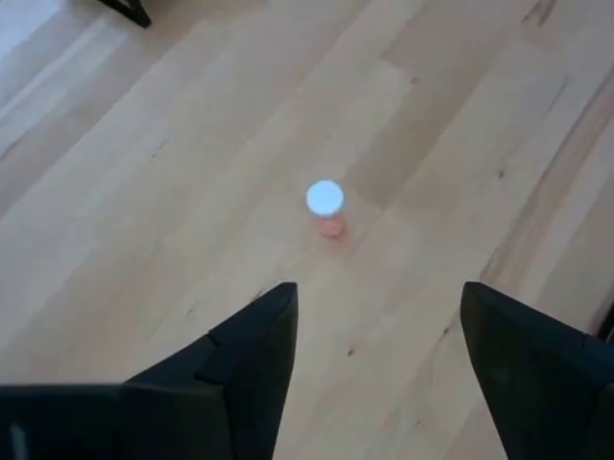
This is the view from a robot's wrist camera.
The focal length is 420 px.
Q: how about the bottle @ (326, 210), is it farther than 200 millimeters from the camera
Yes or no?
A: Yes
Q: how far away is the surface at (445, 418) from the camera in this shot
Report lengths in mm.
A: 295 millimeters
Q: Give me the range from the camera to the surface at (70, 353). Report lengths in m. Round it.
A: 0.35 meters
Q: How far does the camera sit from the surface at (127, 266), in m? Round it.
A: 0.37 meters
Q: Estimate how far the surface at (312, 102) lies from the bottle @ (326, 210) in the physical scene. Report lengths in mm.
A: 149 millimeters
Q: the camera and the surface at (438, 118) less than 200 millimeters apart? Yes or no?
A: No
